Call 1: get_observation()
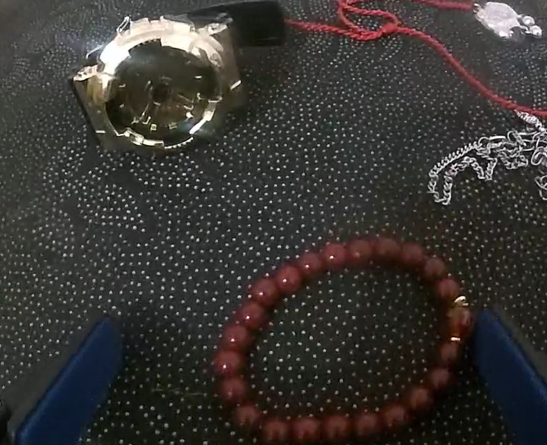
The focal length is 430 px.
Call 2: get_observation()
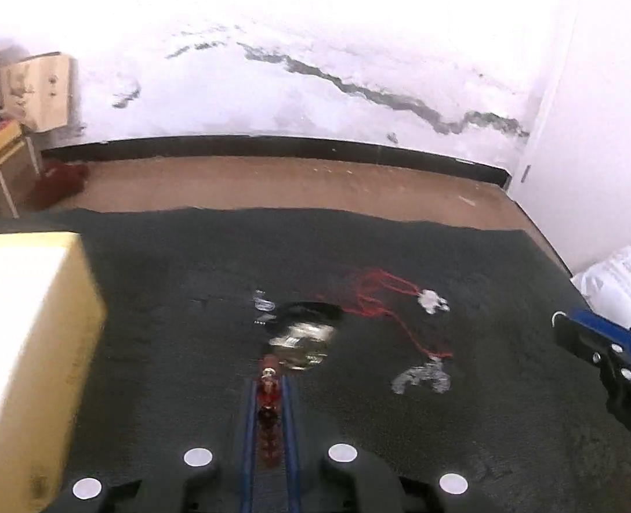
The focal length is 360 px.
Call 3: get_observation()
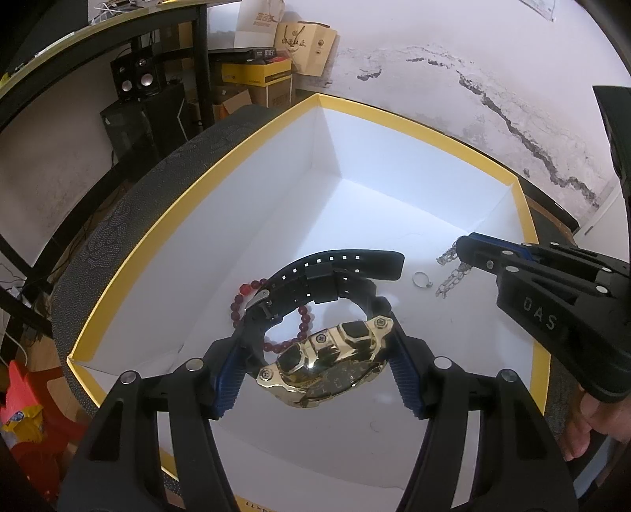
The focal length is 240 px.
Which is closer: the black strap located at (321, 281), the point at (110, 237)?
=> black strap located at (321, 281)
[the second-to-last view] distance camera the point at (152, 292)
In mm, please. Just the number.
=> 362
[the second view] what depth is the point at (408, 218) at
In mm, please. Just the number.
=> 1416
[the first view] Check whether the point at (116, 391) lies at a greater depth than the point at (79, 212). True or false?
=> false
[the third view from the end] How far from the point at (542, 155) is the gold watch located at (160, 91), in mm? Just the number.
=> 144
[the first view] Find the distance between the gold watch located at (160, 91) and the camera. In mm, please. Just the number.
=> 135
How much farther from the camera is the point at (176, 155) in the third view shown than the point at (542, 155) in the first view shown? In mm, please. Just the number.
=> 170
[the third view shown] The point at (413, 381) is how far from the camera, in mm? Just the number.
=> 68
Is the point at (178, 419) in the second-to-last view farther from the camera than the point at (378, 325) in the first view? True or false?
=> true
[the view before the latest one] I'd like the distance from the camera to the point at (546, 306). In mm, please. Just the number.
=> 459
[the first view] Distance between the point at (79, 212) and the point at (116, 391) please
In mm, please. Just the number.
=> 66
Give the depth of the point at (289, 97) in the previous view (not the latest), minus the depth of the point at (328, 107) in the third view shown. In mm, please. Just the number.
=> 1241
